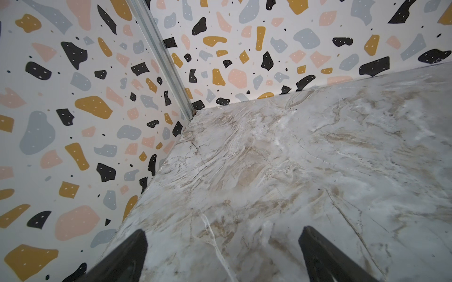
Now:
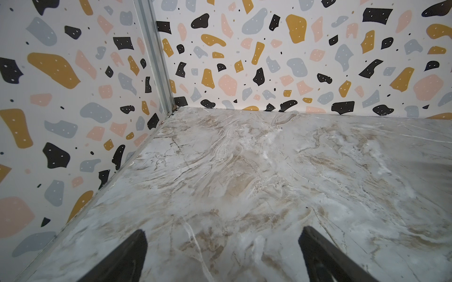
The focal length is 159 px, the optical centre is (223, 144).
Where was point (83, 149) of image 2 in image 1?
[124, 163]
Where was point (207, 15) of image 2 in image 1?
[203, 18]
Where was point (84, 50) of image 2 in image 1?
[111, 85]
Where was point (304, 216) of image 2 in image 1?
[315, 198]
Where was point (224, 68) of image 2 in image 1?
[231, 62]
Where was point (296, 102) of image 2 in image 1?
[313, 76]
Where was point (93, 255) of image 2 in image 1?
hidden
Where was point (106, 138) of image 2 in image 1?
[140, 151]
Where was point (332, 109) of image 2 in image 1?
[361, 73]
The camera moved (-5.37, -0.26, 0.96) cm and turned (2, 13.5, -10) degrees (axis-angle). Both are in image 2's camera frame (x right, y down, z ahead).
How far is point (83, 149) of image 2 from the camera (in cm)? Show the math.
Match in image 1: (124, 163)
Lens distortion: small
Corrected for the turn = (124, 163) rotated by (-2, -13.5, 10) degrees = (58, 148)
Parallax in x = 58 − 83 = -25 px
Pixels from centre = 58 − 223 = -165 px
Depth = (focal length × move right − pixels from centre × move ahead) ÷ parallax = (159 × (-5.37) − (-165) × 0.96) ÷ (-25) = (-853.83 − (-158.4)) ÷ (-25) = -695.43 ÷ (-25) = 27.8 cm
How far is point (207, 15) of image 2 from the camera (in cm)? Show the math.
Match in image 1: (203, 18)
Lens distortion: small, but non-square pixels can throw off triangulation
Estimated depth ≈ 38.3 cm
